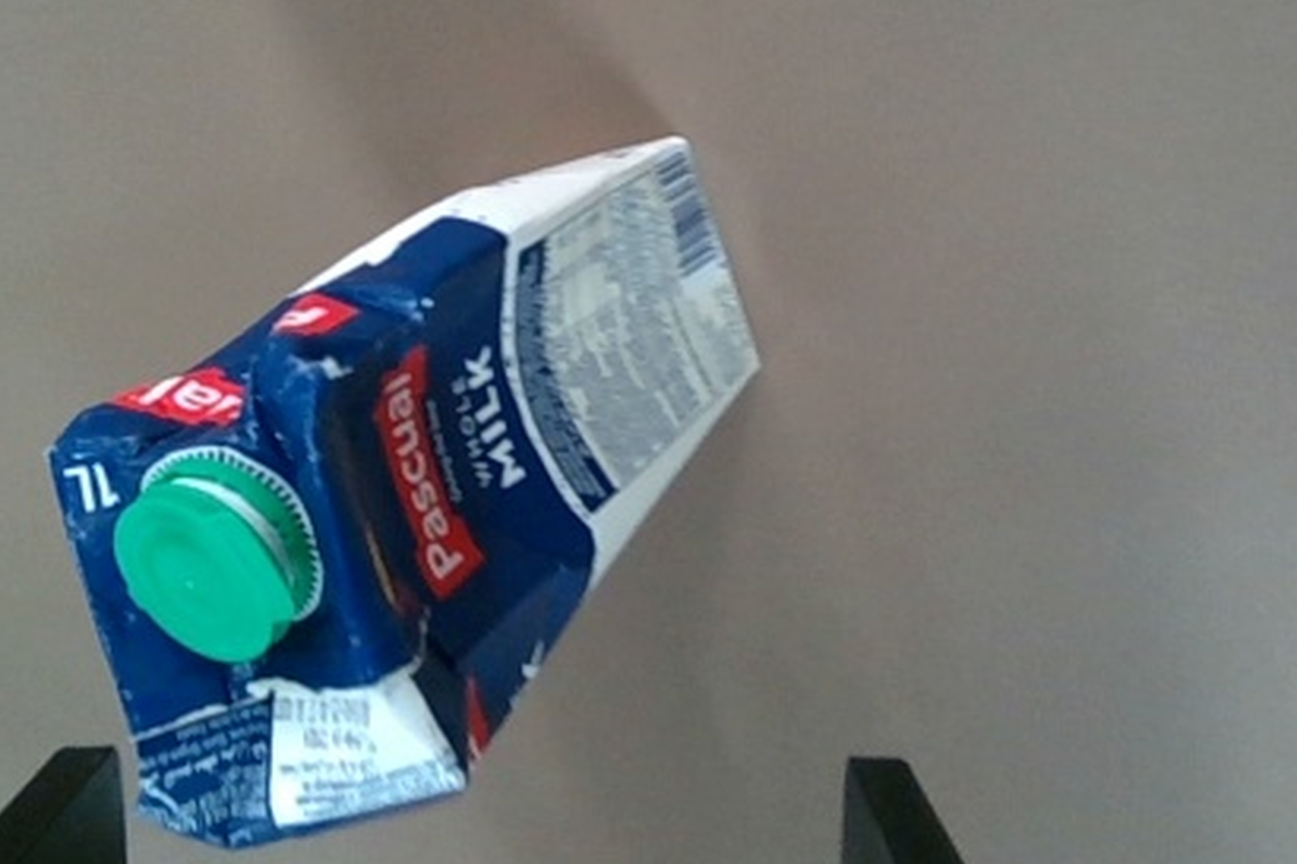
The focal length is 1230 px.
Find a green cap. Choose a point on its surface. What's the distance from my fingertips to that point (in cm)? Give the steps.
Where the fingertips would meet: pixel (496, 786), depth: about 16.4 cm
Green cap: pixel (213, 542), depth: about 18.2 cm
Ahead = object depth - fingertip depth = 18.2 - 16.4 = 1.8 cm
Right of the fingertips: about -4.3 cm
Down from the fingertips: about -3.0 cm
Straight-line distance = sqrt(ahead^2 + right^2 + down^2) = sqrt(1.8^2 + (-4.3)^2 + (-3.0)^2) = 5.5 cm
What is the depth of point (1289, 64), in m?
0.28
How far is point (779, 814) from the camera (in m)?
0.40
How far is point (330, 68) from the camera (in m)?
0.37
